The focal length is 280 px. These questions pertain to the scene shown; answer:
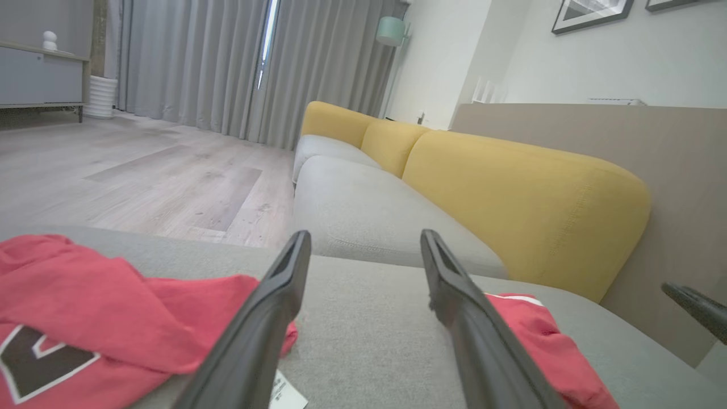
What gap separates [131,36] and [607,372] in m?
4.167

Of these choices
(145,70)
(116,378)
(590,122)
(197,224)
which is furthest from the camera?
(145,70)

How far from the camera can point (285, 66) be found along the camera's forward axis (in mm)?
3187

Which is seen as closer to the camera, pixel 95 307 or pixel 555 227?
pixel 95 307

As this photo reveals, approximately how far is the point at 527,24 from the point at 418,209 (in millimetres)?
1675

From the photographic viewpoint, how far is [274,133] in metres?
3.409

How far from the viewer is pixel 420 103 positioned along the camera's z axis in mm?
2441

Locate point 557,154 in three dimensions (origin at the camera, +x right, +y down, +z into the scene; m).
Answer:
(0.583, -0.192, 0.824)

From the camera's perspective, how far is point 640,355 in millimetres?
410

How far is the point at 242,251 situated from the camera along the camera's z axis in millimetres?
390

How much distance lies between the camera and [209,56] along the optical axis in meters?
2.982

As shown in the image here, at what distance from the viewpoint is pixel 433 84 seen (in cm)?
224.1

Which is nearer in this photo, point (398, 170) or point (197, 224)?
point (197, 224)

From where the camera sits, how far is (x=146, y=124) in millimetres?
2620

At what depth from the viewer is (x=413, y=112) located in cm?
255.5

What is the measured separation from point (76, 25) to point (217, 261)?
10.884 ft

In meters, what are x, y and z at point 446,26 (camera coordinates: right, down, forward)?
(0.670, -1.549, 2.205)

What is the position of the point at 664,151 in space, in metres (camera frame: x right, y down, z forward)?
(0.868, -0.193, 0.760)

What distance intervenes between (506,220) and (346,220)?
52.1 centimetres

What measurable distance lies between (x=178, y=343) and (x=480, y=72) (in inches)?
84.23

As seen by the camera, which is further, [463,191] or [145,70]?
[145,70]

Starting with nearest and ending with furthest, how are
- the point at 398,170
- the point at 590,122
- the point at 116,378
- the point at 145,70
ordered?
the point at 116,378
the point at 590,122
the point at 398,170
the point at 145,70

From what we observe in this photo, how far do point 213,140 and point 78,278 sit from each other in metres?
3.070
